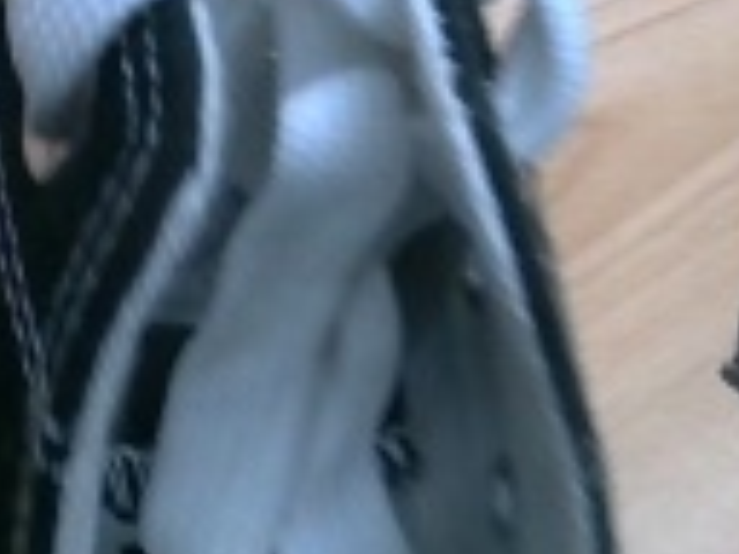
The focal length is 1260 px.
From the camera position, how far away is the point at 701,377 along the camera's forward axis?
0.591ft

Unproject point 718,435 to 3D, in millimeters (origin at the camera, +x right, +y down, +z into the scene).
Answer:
(46, 21, 179)

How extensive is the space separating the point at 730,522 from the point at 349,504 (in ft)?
0.27

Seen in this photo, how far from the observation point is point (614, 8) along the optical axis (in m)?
0.19

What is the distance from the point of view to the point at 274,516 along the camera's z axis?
0.359 feet

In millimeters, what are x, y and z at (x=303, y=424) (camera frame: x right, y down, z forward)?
(-6, 12, 108)

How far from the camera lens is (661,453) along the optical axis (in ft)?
0.57

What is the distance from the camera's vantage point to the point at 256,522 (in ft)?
0.36

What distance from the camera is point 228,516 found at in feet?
0.35

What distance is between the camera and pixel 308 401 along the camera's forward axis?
108 mm

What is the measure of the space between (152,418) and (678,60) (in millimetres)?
112

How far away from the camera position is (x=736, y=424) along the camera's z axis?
18.1 cm

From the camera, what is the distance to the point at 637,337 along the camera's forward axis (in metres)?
0.18

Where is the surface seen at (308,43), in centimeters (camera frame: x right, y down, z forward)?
(-0.5, -1.8, 9.8)
